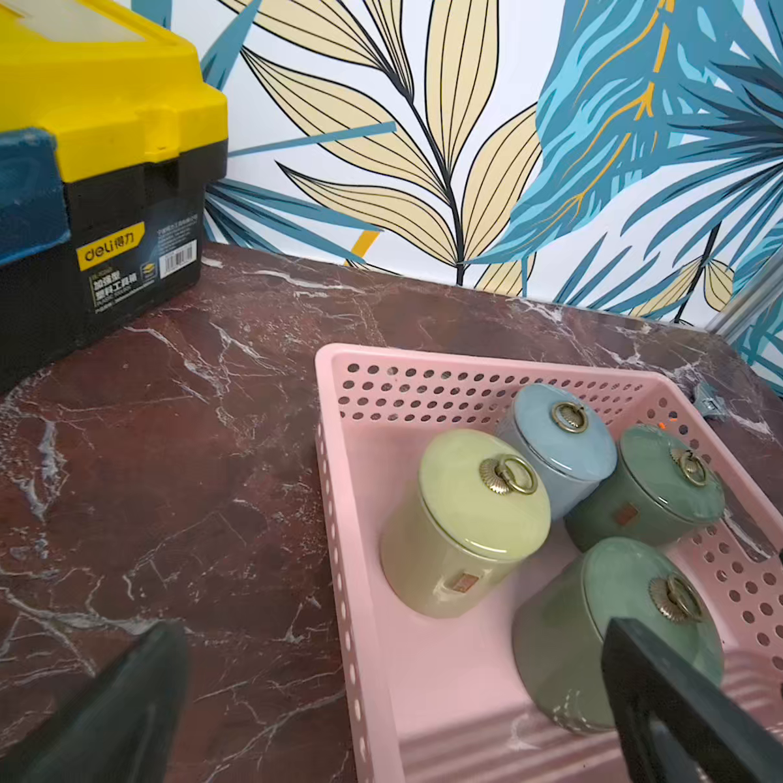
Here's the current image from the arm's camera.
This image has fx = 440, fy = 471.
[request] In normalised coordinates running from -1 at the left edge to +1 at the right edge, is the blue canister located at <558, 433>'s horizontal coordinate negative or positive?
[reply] positive
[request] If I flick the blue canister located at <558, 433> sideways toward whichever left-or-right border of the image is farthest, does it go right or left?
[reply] left
